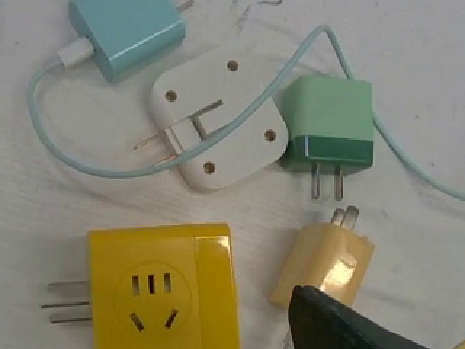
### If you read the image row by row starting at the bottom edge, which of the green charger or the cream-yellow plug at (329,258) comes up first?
the cream-yellow plug

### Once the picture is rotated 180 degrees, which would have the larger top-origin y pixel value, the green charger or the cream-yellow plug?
the green charger

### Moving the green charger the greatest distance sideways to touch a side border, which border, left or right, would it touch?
left

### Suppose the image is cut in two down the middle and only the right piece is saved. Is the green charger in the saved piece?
yes

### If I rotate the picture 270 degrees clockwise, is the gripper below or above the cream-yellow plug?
below

